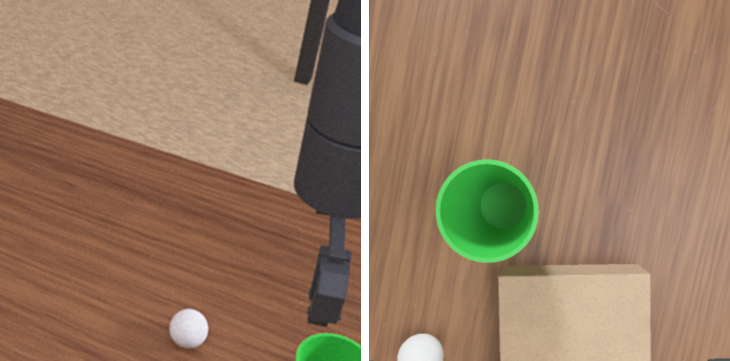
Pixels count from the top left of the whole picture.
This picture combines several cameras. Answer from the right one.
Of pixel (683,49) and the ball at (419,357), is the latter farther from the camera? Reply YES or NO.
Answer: NO
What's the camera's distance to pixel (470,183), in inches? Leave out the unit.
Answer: 12.3
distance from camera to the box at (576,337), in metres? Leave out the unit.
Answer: 0.327
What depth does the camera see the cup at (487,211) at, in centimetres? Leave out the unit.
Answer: 37.4
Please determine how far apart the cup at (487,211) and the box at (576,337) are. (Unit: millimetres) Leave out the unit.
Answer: 146
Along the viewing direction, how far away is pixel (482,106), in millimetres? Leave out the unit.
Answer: 381
